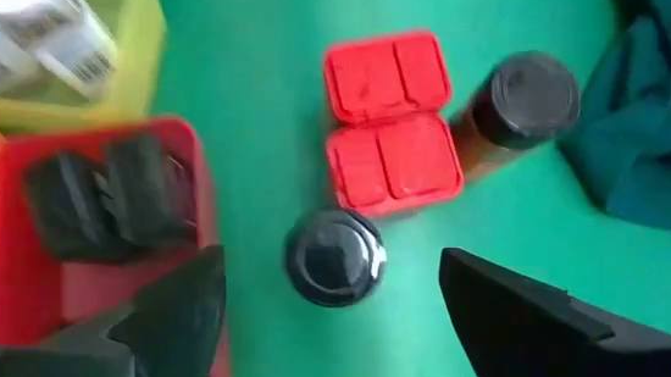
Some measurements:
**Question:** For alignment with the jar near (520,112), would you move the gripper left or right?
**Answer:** right

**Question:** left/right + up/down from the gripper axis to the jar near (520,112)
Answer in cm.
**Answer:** 9.3 cm right, then 2.7 cm up

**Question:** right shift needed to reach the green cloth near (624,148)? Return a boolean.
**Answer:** true

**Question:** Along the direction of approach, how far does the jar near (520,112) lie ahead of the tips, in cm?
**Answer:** around 9.1 cm

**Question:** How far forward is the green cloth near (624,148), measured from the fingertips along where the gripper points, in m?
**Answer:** around 0.162 m

